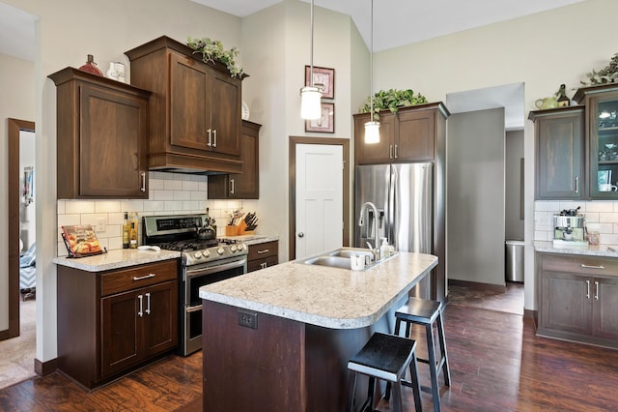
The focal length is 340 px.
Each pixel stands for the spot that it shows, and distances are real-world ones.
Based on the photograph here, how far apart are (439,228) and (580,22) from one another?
2.74m

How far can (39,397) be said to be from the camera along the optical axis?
2400 mm

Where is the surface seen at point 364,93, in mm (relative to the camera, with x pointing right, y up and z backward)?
(794, 1609, -4863)

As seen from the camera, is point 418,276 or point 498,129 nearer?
point 418,276

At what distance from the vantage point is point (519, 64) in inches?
161

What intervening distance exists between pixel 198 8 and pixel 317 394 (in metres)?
4.12

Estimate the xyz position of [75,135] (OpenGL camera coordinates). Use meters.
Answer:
(-1.78, 0.53, -2.59)

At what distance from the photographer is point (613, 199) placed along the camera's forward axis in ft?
10.9

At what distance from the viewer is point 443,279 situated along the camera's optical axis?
4512 mm

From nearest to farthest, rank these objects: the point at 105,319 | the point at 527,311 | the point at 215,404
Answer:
the point at 215,404 → the point at 105,319 → the point at 527,311

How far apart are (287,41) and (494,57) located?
259 cm

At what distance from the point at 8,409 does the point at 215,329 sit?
179 centimetres

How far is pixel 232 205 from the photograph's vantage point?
14.1 feet

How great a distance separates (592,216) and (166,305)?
444 centimetres

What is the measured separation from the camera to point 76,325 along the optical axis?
2.57 meters

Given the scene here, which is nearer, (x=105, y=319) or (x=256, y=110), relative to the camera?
(x=105, y=319)

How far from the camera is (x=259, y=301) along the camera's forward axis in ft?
4.99

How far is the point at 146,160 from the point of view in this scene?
309cm

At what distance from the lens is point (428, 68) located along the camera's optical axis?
4.67m

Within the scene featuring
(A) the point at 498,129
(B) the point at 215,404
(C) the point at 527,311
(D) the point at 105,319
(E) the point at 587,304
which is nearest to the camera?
(B) the point at 215,404

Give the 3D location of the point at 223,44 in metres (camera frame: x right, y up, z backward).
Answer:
(-1.06, 2.01, -4.22)

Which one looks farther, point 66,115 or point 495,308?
point 495,308

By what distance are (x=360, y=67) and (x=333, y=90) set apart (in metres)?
0.74
